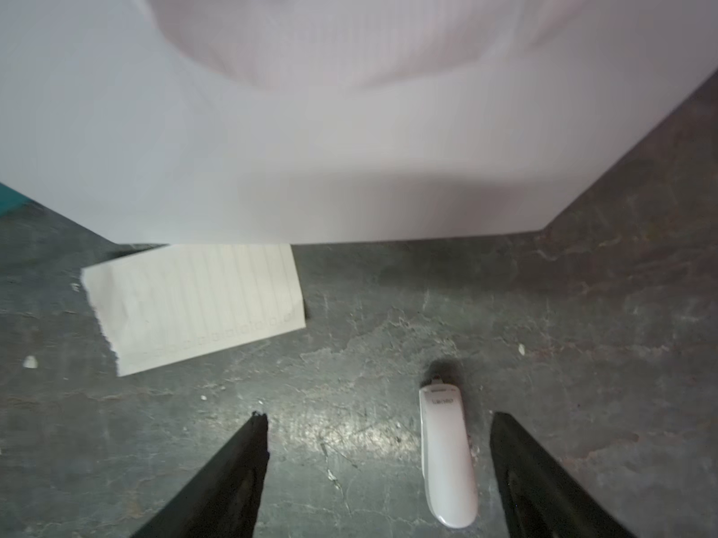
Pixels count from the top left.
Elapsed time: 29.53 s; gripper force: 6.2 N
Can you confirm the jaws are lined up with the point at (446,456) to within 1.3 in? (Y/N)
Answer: N.
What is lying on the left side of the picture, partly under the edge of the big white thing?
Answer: It is a small piece of white lined paper.
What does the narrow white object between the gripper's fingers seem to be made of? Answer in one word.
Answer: Plastic
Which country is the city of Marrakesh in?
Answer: Morocco
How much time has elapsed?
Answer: The elapsed time is 29.53 seconds.
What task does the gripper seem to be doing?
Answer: Picking up a small white object
